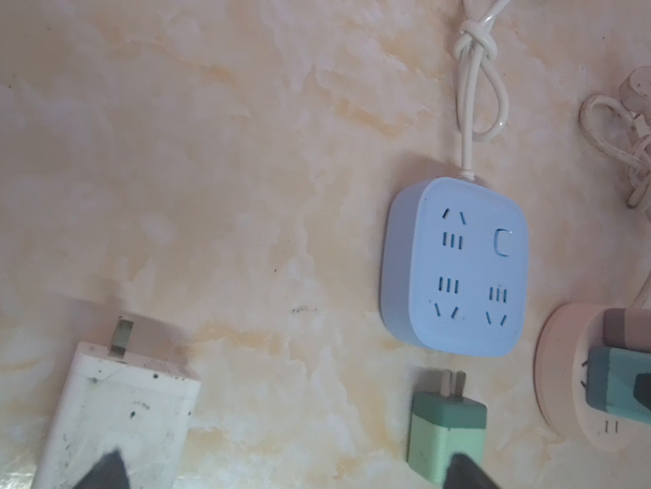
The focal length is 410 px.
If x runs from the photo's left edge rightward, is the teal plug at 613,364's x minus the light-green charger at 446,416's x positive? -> yes
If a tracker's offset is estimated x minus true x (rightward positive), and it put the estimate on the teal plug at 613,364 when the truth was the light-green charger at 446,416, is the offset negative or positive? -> positive
